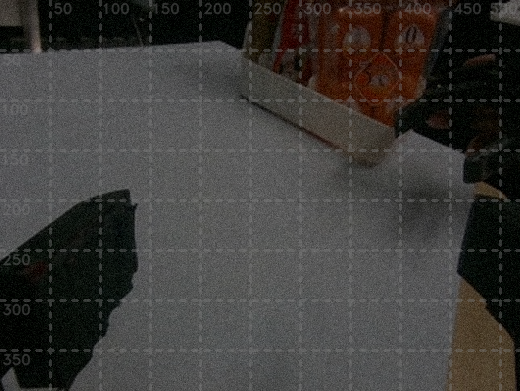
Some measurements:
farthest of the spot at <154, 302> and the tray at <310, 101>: The tray at <310, 101>.
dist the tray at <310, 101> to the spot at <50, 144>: 0.27 m.
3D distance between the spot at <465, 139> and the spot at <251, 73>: 0.40 m.
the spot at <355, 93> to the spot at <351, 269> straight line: 0.22 m.
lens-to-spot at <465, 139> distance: 0.60 m.
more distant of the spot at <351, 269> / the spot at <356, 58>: The spot at <356, 58>.
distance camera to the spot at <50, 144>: 0.28 m.
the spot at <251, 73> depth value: 0.44 m.
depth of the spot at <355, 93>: 0.39 m.
